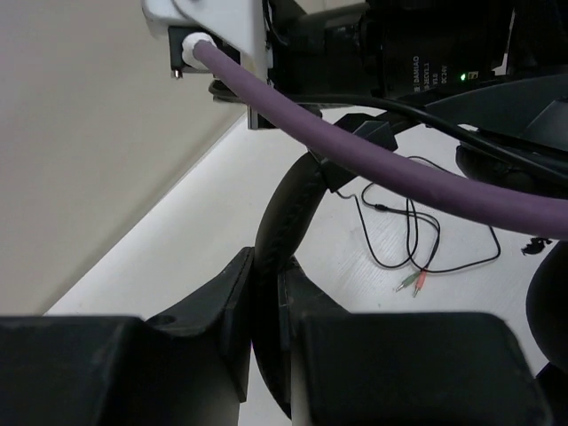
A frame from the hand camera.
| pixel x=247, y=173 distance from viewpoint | 27.1 in |
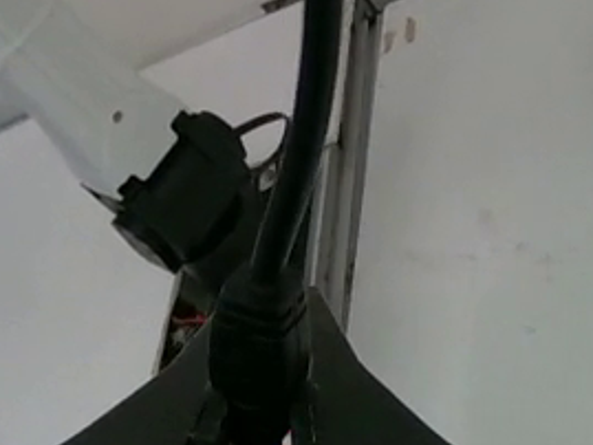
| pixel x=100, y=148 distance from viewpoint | 18.3 in |
